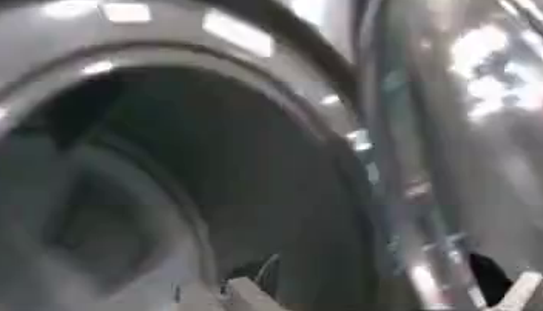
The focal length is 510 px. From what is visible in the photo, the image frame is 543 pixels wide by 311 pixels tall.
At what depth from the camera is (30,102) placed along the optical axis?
0.402 metres

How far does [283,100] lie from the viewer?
542mm

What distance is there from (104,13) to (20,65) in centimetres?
8.4

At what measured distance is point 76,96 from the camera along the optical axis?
434 mm

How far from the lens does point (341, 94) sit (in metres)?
0.576

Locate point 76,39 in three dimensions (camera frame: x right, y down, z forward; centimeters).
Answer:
(-15.2, -9.3, 42.9)

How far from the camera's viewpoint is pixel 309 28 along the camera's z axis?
570 millimetres

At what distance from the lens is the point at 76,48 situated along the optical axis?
428 millimetres

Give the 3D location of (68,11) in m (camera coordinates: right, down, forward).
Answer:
(-0.158, -0.115, 0.429)

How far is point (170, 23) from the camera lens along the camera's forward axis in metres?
0.486

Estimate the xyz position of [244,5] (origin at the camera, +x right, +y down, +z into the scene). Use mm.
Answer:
(-26, -155, 532)

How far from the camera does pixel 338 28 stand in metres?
0.602

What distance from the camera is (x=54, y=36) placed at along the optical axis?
0.419m

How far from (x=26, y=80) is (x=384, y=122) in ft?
1.107
